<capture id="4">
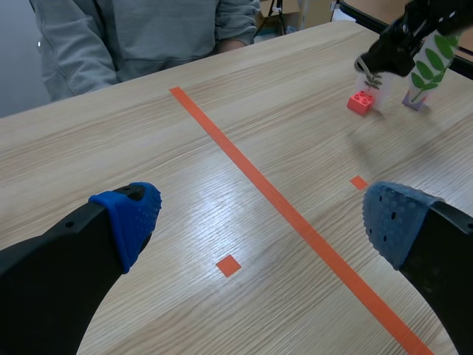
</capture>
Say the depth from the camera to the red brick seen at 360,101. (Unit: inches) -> 19.2 inches
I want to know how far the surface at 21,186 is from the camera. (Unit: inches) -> 14.8 inches
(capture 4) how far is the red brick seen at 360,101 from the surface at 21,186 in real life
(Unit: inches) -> 20.6 inches
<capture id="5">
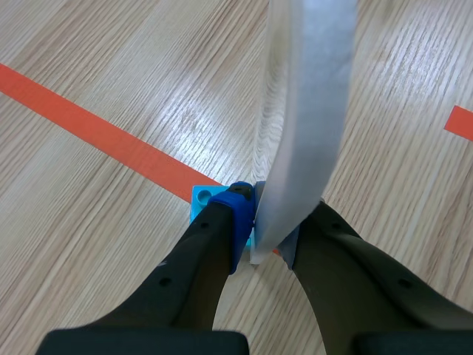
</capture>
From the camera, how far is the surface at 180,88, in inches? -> 8.5 inches
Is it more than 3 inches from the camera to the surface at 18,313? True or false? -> true
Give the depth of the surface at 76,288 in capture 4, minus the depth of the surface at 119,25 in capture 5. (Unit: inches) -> -6.6 inches
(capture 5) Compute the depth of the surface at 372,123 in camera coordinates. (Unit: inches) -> 7.4 inches
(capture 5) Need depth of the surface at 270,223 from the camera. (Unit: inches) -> 3.4 inches
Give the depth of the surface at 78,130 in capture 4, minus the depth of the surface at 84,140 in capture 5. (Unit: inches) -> 8.9 inches
